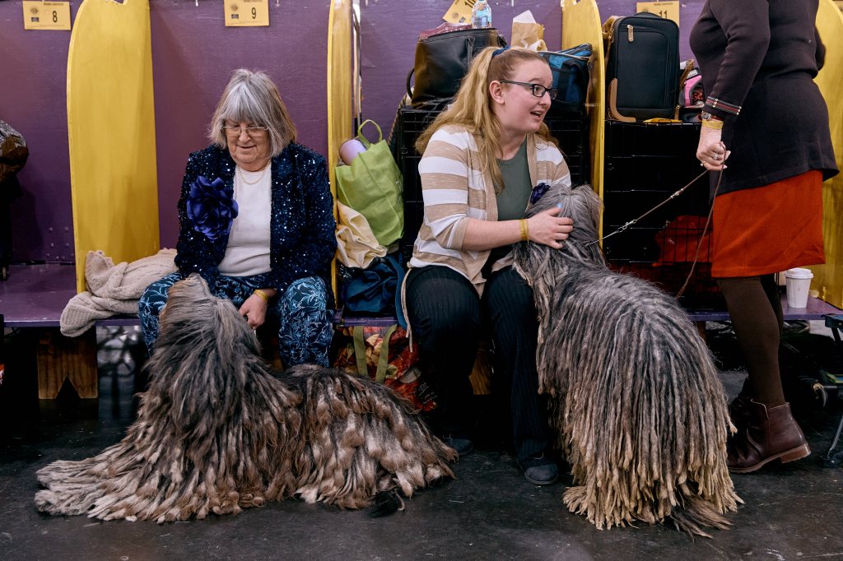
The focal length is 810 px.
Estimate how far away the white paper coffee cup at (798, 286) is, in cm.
311.7
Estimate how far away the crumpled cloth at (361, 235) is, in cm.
307.8
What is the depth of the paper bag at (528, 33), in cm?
327.1
